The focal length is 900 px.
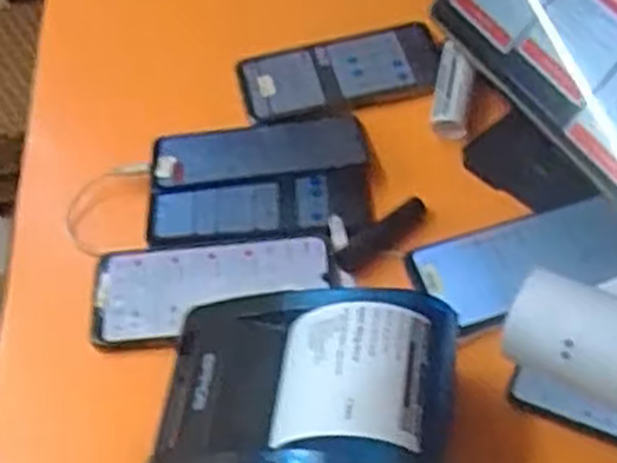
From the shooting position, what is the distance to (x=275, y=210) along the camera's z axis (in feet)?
2.173

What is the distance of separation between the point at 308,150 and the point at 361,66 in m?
0.107

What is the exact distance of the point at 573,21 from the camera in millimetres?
637

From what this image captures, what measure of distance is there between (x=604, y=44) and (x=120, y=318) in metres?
0.379

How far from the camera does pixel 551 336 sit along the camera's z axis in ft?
1.736

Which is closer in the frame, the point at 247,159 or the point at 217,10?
the point at 247,159

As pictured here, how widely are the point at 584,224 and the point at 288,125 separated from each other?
241 mm

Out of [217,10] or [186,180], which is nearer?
[186,180]

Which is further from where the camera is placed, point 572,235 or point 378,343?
point 572,235

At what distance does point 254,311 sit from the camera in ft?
1.749

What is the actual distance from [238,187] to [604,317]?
11.13 inches

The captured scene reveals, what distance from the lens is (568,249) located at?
25.19 inches

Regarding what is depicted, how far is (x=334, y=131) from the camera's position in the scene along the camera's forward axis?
0.709m

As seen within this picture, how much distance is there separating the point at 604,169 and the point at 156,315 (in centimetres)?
31.8

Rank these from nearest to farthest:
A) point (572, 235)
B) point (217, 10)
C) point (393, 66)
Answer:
point (572, 235) < point (393, 66) < point (217, 10)

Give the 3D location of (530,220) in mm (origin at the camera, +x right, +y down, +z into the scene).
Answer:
(161, -8, 648)

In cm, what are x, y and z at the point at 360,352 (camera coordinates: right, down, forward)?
(2.8, 6.5, 47.4)

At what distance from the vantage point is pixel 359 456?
0.452m

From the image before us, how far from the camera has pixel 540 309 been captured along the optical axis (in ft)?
1.754

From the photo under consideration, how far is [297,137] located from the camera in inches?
27.78

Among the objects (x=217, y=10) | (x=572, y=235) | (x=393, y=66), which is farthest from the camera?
(x=217, y=10)

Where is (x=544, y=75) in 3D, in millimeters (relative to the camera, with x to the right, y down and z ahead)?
(169, -111, 648)

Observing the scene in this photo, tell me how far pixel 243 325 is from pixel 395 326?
0.322 feet
